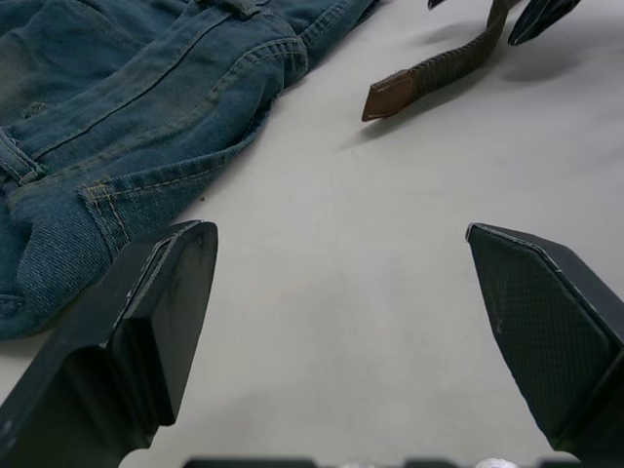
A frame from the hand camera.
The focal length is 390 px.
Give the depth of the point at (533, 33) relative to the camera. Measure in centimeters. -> 25.3
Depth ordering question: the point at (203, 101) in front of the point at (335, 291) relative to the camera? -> No
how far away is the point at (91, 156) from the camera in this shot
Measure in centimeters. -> 22.3
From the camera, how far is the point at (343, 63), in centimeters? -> 29.1
